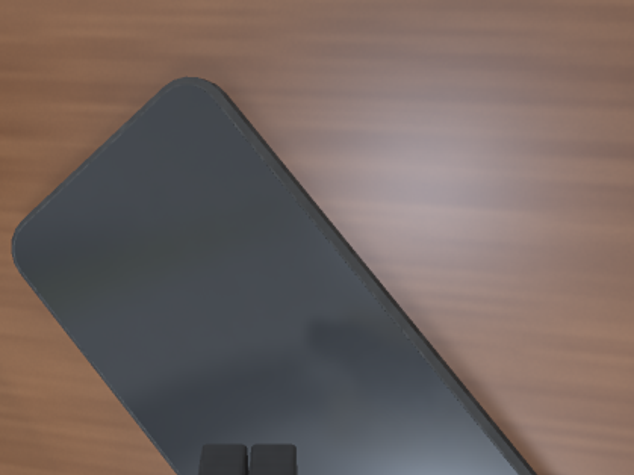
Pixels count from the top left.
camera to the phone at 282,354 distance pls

16.8 cm

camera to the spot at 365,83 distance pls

16.5 cm

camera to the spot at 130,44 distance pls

17.4 cm

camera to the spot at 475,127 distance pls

16.2 cm

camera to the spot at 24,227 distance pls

17.6 cm

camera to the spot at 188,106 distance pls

16.5 cm

